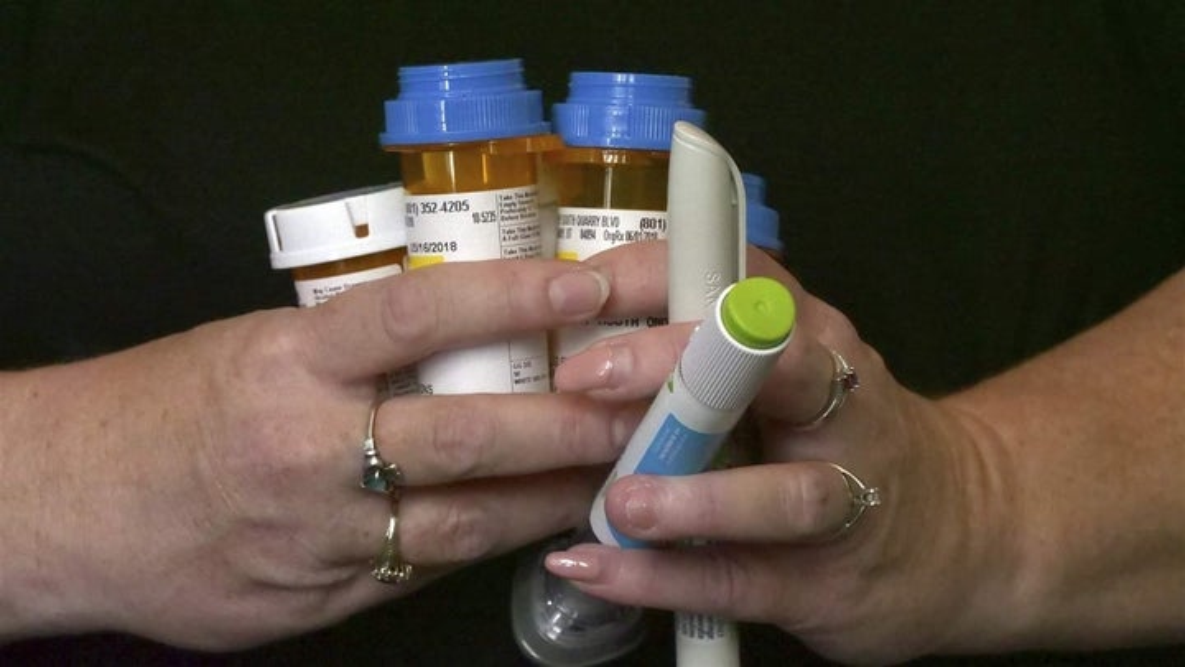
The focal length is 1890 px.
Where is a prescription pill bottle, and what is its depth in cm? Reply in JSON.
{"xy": [471, 198], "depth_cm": 43.8}
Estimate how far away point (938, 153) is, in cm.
60.9
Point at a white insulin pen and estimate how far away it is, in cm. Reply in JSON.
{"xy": [705, 391], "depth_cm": 40.6}
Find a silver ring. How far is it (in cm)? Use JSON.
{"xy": [377, 465], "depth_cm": 44.9}
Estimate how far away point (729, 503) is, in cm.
42.6
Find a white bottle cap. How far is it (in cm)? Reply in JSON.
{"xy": [336, 226], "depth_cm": 46.2}
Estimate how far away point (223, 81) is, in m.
0.588
